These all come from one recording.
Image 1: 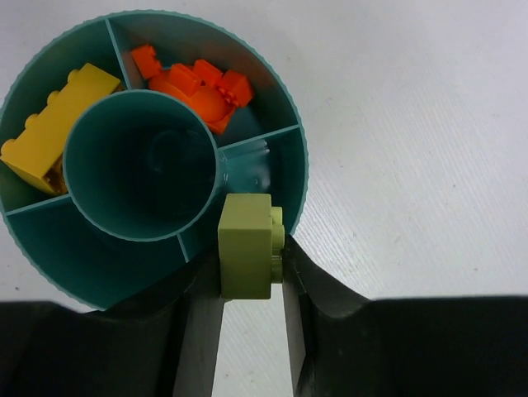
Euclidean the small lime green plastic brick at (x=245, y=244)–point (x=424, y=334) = 9 centimetres
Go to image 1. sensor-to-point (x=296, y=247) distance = 12 centimetres
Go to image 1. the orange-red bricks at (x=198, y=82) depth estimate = 18 centimetres
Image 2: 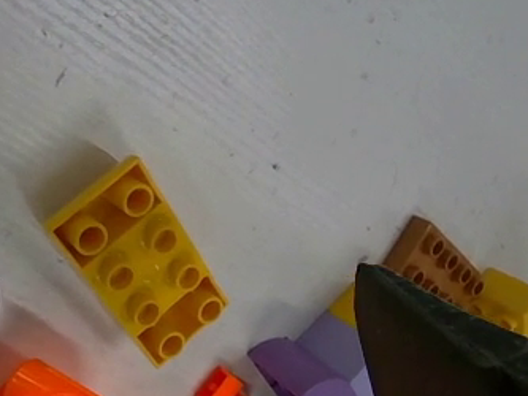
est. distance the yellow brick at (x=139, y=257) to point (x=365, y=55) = 11 centimetres
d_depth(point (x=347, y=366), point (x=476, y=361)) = 15 centimetres
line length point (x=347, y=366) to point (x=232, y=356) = 4 centimetres
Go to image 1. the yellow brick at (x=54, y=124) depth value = 15 centimetres
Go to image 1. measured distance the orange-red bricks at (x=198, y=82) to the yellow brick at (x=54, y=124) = 7 centimetres
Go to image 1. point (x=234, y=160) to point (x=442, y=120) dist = 18 centimetres
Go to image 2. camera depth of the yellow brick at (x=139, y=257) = 17 centimetres
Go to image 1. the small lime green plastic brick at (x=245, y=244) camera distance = 12 centimetres
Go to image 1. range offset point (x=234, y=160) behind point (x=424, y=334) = 19 centimetres
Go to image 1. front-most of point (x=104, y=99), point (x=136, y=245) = point (x=104, y=99)
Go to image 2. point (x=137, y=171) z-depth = 17 centimetres
